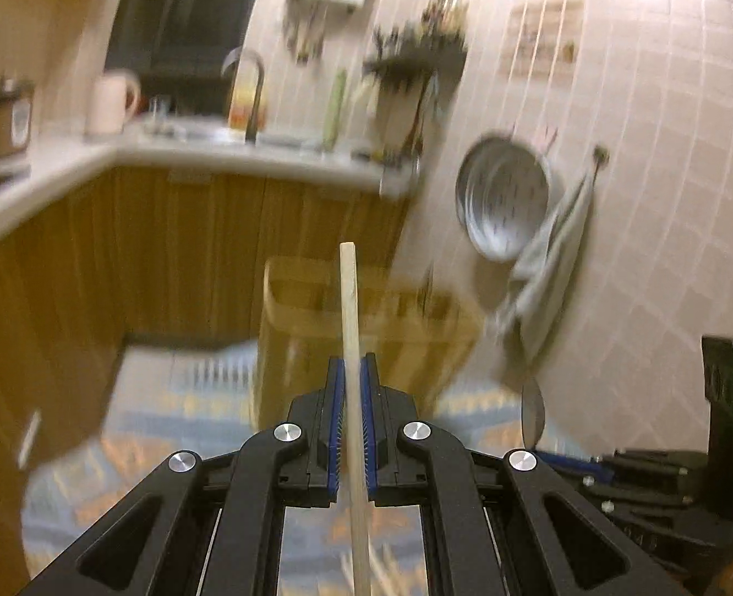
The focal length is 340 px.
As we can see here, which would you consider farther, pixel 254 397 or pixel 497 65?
pixel 497 65

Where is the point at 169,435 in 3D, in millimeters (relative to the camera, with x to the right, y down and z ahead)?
(-175, 125, 248)

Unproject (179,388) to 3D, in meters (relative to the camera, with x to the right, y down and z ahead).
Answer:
(-0.186, 0.093, 0.293)

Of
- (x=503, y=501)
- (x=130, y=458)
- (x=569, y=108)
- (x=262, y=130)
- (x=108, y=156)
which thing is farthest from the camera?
(x=262, y=130)

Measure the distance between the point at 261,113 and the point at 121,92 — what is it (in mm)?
663

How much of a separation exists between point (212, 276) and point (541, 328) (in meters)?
1.041

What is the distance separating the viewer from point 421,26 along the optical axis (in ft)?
2.676

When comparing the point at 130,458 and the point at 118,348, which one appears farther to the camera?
the point at 118,348

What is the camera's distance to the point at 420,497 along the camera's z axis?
6.9 cm

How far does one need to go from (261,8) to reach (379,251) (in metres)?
1.261

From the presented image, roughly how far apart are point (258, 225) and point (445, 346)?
94.2 cm

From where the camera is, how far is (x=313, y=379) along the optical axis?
250 millimetres

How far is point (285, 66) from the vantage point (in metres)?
1.255

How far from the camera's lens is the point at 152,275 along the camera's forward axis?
1034 millimetres

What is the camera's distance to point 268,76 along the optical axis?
1.256m

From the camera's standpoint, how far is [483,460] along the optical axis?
74mm

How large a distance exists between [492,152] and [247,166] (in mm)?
712

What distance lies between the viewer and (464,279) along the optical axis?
0.892 m

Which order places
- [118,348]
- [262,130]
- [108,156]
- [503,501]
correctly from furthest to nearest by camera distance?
1. [262,130]
2. [118,348]
3. [108,156]
4. [503,501]

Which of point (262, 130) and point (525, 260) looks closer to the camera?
point (525, 260)

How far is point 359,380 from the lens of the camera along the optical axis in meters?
0.118

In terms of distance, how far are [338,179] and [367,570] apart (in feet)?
3.559

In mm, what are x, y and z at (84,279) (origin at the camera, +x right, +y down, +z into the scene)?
(-791, -43, 704)
